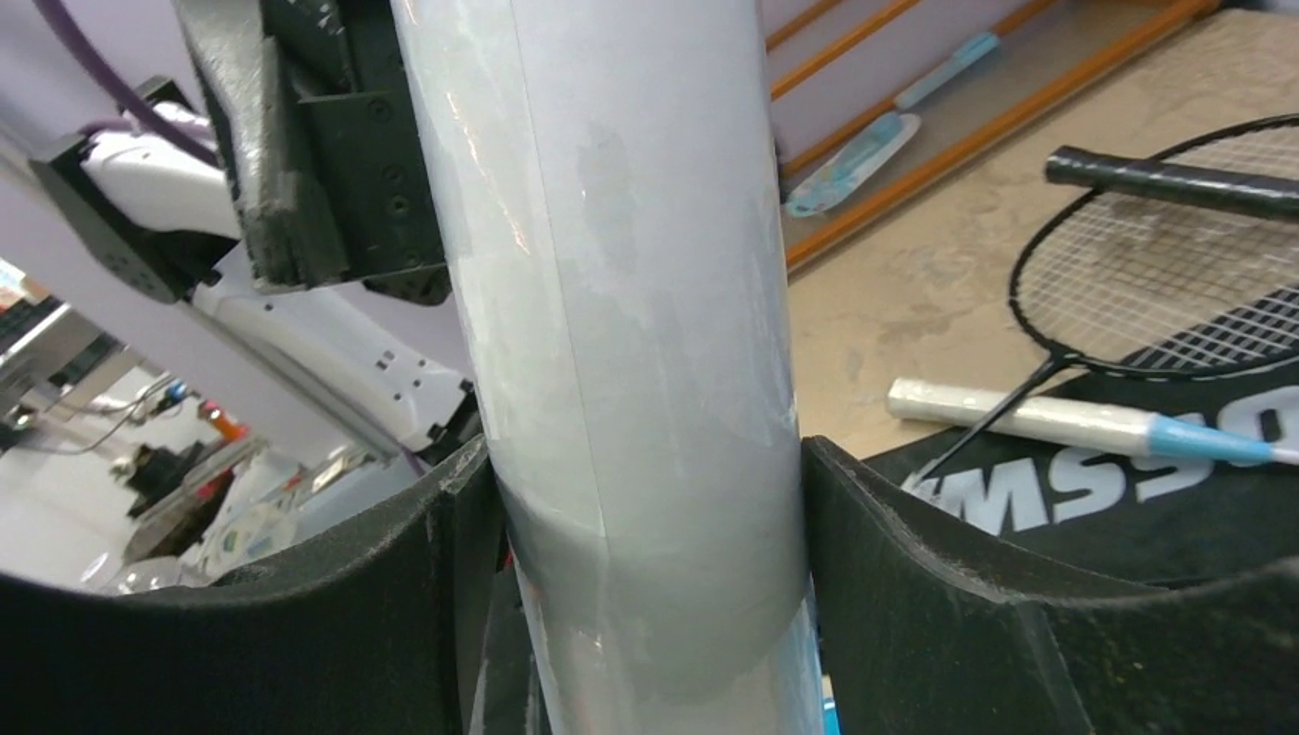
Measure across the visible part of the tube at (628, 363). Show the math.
Actual span: about 5.2 cm
Edge pixels: (478, 379), (788, 348)
Span in pixels = sqrt((788 - 478)^2 + (379 - 348)^2) = 312 px
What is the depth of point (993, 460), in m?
0.416
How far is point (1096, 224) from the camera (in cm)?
46.7
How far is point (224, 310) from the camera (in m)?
0.464
